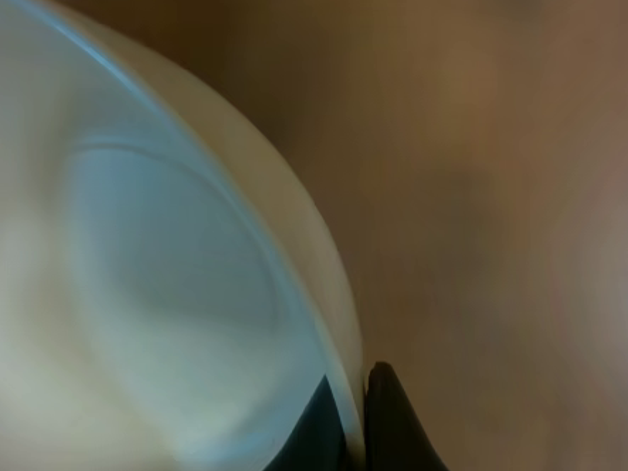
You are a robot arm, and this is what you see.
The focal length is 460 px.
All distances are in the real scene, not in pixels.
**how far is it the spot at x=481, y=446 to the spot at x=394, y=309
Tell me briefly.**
Around 10.5 cm.

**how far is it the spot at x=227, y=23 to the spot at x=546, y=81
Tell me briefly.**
Around 21.0 cm.

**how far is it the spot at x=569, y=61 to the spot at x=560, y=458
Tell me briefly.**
Around 23.5 cm.

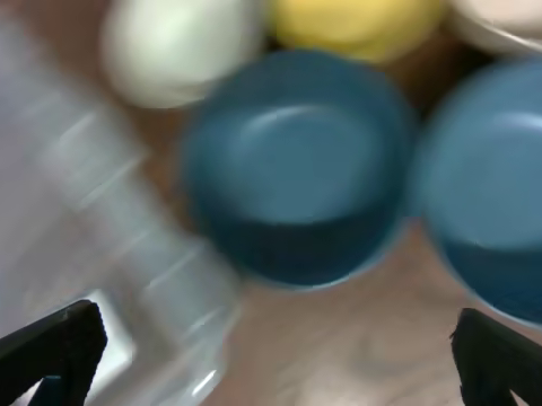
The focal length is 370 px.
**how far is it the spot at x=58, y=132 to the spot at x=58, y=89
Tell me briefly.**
Around 4.2 cm.

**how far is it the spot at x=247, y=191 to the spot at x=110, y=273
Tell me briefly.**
Around 15.2 cm.

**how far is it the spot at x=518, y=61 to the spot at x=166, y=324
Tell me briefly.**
Around 35.2 cm.

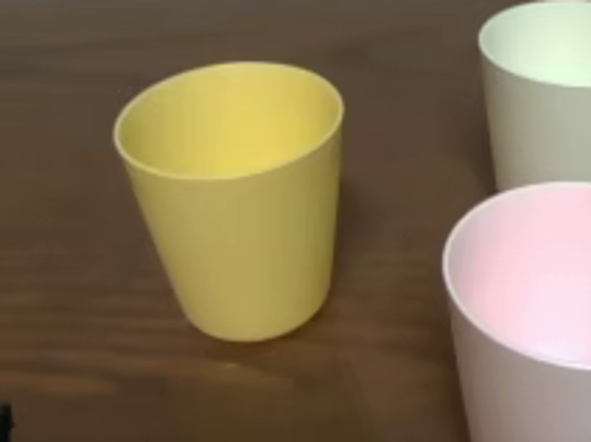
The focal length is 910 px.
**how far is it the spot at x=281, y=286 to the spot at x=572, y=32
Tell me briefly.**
Around 16.4 cm.

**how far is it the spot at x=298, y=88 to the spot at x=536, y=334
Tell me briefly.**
Around 12.5 cm.

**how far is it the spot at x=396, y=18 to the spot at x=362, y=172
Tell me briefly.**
Around 16.8 cm.

